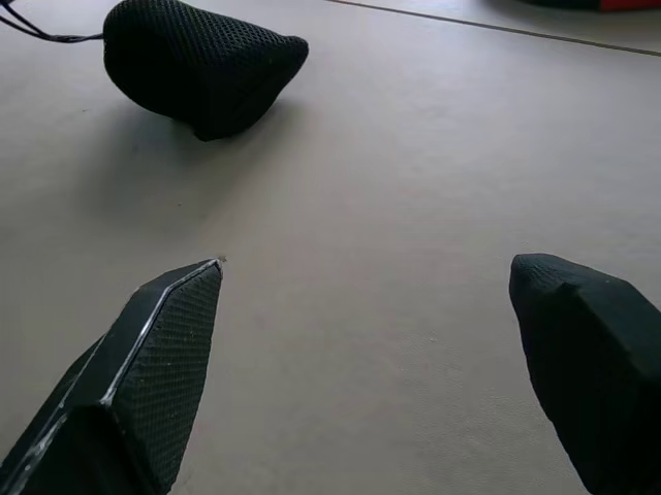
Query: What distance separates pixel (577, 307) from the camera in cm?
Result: 6.8
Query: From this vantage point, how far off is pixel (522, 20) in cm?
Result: 24.3
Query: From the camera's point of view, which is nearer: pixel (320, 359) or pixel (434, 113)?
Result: pixel (320, 359)
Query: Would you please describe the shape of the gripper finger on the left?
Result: Angular and tapered towards the tip
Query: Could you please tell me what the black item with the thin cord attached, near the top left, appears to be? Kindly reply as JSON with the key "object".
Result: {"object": "mesh drawstring pouch"}
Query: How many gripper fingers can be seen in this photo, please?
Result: There are two gripper fingers in view.
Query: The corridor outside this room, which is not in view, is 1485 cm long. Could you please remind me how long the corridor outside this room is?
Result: The corridor outside this room is 1485 cm long.
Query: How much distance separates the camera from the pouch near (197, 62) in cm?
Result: 22.1
